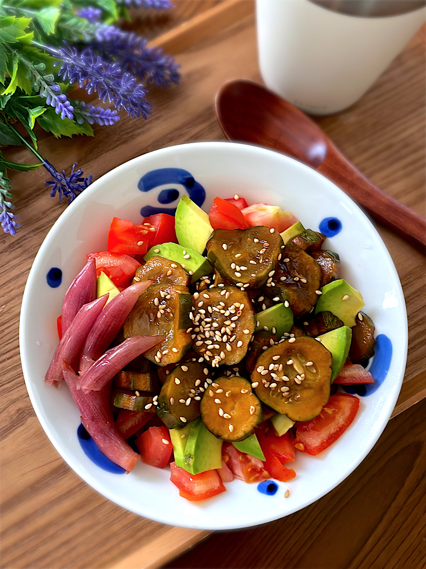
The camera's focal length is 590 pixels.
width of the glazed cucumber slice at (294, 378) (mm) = 40
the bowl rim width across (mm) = 194
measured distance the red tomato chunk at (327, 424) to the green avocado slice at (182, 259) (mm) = 114
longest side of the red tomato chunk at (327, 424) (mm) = 40
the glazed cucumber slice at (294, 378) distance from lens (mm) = 291
